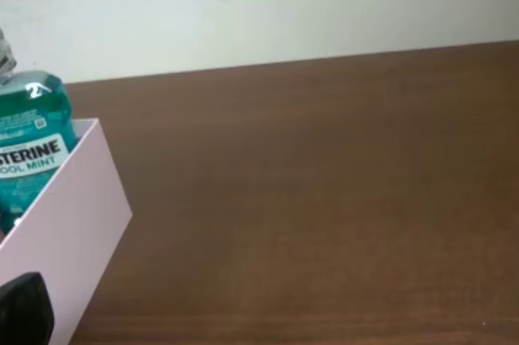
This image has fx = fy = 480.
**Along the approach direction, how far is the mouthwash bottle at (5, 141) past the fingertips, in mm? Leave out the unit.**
202

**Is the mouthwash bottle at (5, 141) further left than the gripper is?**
yes

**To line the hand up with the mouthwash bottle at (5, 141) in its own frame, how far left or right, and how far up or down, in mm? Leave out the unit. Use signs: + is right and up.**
(-179, -67)

